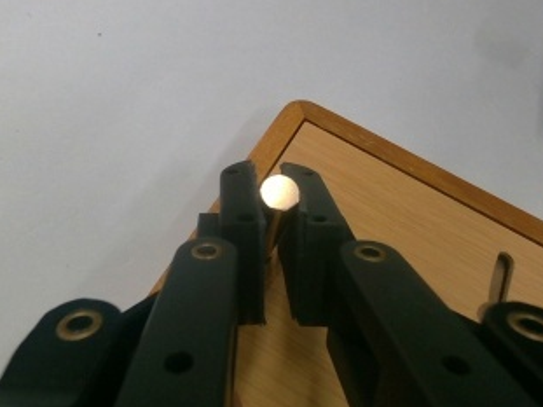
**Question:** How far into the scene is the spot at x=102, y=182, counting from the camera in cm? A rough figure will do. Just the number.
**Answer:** 13

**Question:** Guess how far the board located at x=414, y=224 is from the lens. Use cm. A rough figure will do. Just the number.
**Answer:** 12

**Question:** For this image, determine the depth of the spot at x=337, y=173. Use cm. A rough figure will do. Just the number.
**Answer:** 12

